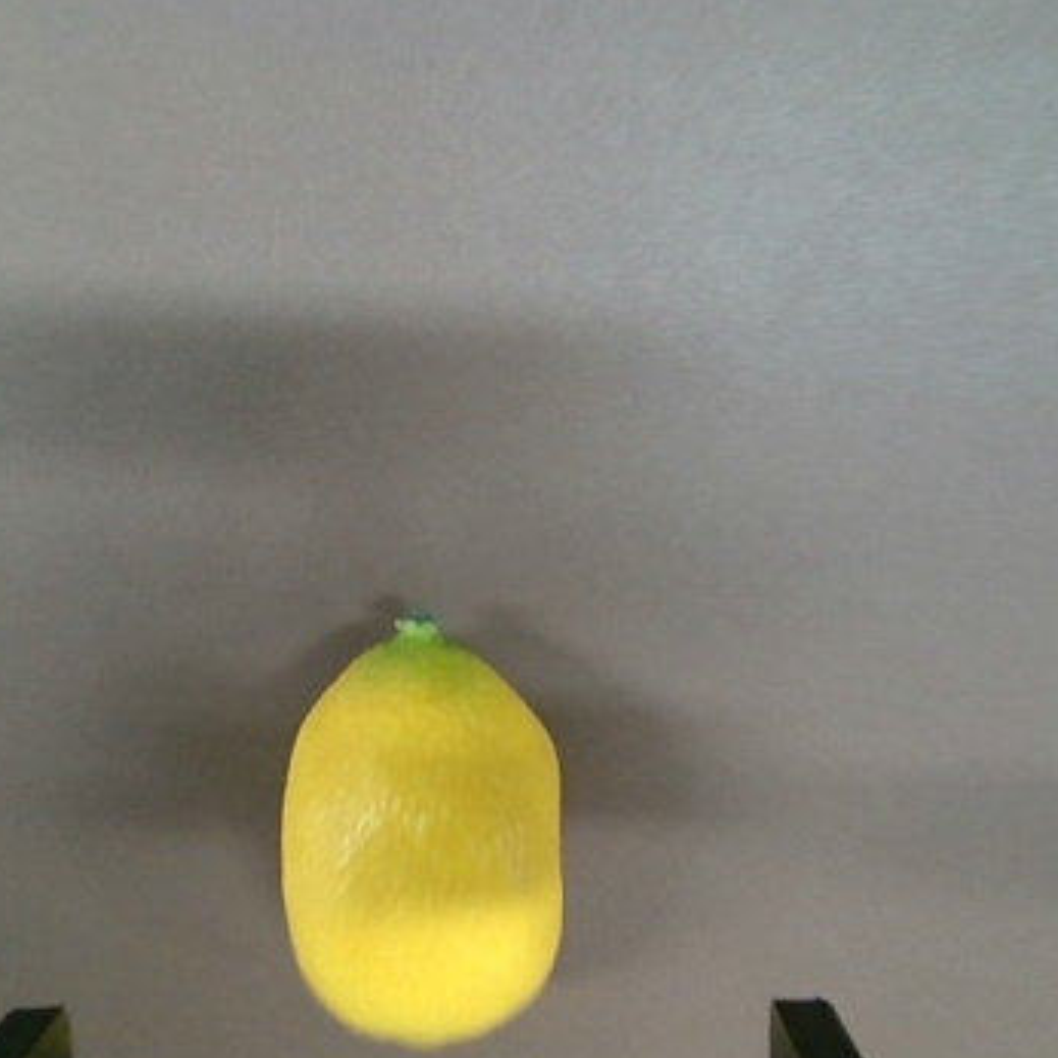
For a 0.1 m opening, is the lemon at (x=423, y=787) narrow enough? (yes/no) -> yes
